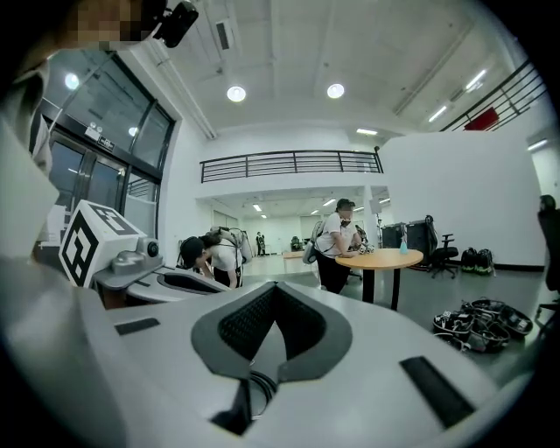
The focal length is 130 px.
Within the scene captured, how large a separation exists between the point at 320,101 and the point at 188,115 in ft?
15.432

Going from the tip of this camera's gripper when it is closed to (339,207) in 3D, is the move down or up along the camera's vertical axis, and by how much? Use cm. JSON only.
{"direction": "up", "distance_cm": 20.7}

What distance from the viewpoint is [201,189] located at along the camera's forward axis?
12.809 feet

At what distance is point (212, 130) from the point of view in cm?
391.9

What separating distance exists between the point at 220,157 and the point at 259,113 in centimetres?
214.1

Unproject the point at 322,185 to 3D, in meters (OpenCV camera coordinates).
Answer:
(1.371, -0.979, 3.781)

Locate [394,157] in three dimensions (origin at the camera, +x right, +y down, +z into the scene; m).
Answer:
(3.686, -1.904, 3.120)

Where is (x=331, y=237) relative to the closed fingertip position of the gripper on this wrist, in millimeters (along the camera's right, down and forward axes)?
(748, 205, 1605)

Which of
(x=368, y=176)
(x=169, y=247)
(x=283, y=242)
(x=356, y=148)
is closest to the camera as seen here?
(x=169, y=247)

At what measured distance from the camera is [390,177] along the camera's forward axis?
3.428m

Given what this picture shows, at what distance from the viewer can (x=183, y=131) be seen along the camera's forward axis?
296.8cm

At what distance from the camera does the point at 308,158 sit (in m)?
4.051

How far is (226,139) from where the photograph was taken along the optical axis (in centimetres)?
422.7

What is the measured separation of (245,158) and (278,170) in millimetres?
1178

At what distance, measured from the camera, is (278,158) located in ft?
13.376

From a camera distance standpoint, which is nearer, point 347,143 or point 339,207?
point 339,207

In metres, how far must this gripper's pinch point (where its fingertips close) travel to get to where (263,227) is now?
6.477

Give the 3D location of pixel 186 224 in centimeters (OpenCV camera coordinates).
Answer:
(-254.9, 16.7, 334.2)

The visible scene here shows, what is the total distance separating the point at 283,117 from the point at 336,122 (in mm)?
1927

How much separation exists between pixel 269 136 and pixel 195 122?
8.429 feet

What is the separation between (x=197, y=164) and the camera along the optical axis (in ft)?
12.664

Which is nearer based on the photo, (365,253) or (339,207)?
(365,253)

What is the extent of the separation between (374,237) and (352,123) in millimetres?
4203

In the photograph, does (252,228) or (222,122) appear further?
(252,228)

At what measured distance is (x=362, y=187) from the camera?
3.808 m

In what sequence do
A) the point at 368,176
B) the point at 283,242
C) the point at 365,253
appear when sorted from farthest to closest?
the point at 283,242
the point at 368,176
the point at 365,253

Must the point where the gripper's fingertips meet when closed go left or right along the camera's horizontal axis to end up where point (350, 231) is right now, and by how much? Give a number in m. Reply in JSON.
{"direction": "right", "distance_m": 1.011}
